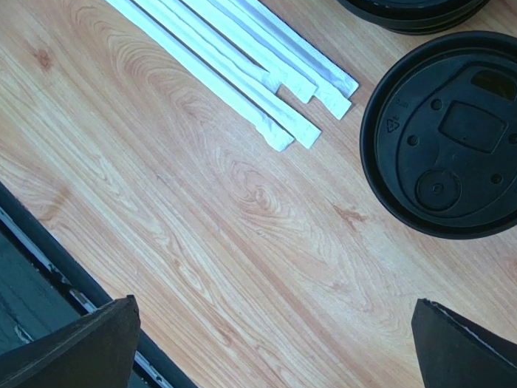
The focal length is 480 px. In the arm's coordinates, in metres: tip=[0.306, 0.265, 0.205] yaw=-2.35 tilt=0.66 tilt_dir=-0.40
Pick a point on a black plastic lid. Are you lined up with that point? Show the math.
Black plastic lid: at (470, 117)
Spot straight below the gripper: (354, 206)
Offset right in the image ≈ 0.060 m
Offset up in the image ≈ 0.058 m
Image right, in the arm's axes = (cos(yaw), sin(yaw)) = (cos(-2.35), sin(-2.35)) = (-0.703, -0.711)
Image up, in the arm's axes = (-sin(yaw), cos(yaw)) = (0.711, -0.703)
Move = offset right · image right + offset up · image up = 0.060 · (-0.703, -0.711) + 0.058 · (0.711, -0.703) = (-0.001, -0.083) m
New position = tip + move = (0.306, 0.265) + (-0.001, -0.083) = (0.305, 0.182) m
Distance to move = √((-0.001)² + (-0.083)²) = 0.083 m
Lined up (within 0.02 m)? 0.083 ≥ 0.02, so no
